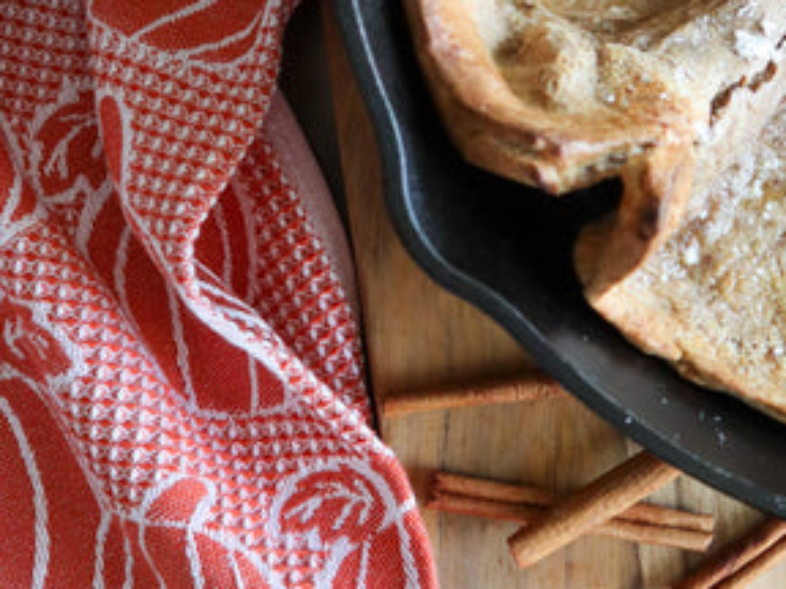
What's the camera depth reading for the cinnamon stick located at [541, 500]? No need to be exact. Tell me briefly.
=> About 66 centimeters.
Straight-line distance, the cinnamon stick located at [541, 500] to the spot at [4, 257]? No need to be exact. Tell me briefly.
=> Looks like 15 centimeters.
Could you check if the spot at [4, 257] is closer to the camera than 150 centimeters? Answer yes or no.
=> Yes.
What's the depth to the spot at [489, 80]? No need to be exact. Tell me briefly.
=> Somewhere near 59 centimeters.
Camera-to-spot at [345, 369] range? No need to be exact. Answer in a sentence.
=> The spot at [345, 369] sits about 67 centimeters away.
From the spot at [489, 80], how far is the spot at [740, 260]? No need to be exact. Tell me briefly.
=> Just about 8 centimeters.
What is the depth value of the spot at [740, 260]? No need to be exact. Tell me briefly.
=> Roughly 61 centimeters.
